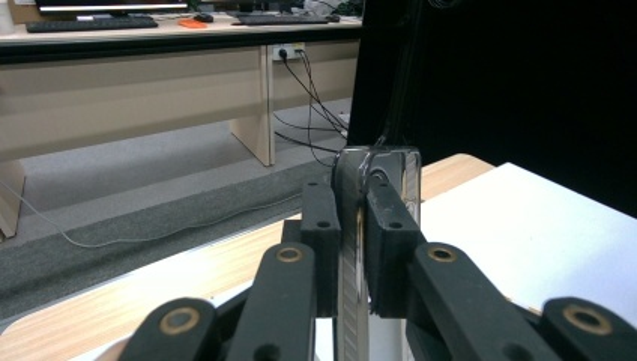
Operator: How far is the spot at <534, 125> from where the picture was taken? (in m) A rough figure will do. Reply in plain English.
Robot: The z-distance from the camera to the spot at <534, 125> is 1.07 meters.
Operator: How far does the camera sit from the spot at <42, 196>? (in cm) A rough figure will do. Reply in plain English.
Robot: The range from the camera to the spot at <42, 196> is 159 centimeters.
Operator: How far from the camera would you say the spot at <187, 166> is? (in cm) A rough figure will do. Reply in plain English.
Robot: The range from the camera to the spot at <187, 166> is 186 centimeters.
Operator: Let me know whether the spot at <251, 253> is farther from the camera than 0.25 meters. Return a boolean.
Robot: True
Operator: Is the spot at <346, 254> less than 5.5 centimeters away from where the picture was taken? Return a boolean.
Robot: False
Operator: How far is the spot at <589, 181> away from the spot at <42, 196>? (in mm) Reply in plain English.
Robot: Between the spot at <589, 181> and the spot at <42, 196>, the distance is 2258 millimeters.
